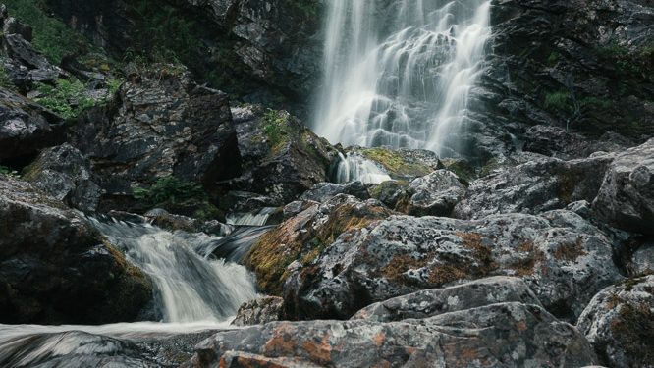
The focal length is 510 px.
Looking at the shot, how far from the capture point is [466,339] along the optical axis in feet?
8.96

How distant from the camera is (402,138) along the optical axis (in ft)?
80.4

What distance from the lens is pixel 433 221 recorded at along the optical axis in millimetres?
5141

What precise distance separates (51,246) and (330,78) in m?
24.2

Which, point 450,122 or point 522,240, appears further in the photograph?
point 450,122

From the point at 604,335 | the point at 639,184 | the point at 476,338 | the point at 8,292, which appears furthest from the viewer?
the point at 8,292

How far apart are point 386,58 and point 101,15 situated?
51.7 feet

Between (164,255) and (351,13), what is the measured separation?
25.1 meters

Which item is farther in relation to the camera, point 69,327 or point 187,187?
point 187,187

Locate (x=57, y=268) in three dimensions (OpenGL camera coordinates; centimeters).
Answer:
(-309, -97, -581)

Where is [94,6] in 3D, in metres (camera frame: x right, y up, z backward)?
(-12.61, 9.65, -27.50)

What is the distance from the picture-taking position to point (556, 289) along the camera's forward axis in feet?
14.3

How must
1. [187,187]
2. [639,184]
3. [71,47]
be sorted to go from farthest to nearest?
[71,47] > [187,187] > [639,184]

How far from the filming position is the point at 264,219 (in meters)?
11.6

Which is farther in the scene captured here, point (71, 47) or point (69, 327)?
point (71, 47)

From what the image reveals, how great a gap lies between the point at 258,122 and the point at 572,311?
1234cm

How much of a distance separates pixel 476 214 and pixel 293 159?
730cm

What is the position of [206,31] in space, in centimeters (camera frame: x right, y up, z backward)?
(-644, 815, -2712)

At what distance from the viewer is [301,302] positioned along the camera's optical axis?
4.71 meters

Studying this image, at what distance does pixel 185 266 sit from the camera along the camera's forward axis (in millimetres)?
8008

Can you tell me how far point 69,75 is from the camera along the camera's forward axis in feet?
64.8

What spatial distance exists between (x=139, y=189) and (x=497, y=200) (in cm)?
860

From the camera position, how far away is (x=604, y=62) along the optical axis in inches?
951
